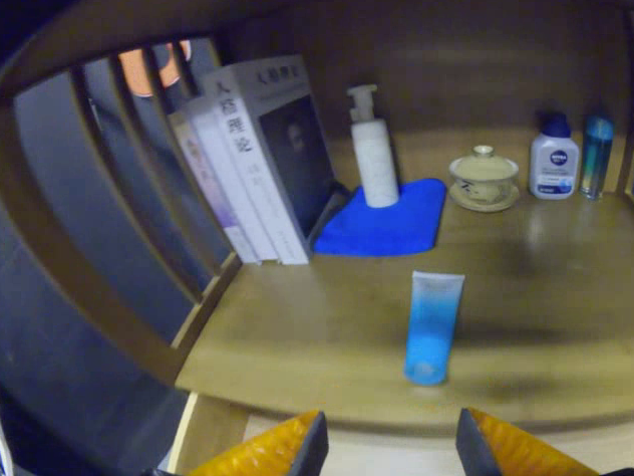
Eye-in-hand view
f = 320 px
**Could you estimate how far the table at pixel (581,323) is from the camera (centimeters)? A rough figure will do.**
roughly 18 centimeters

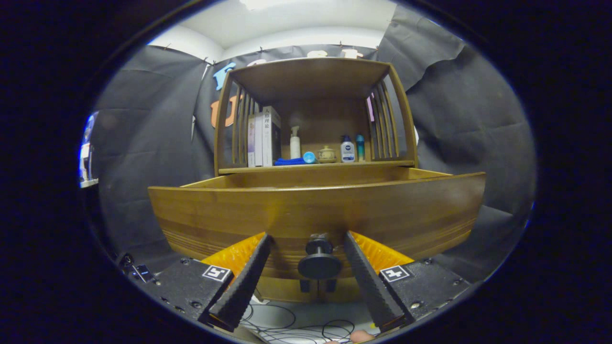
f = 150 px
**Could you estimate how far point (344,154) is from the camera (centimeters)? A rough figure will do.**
roughly 65 centimeters

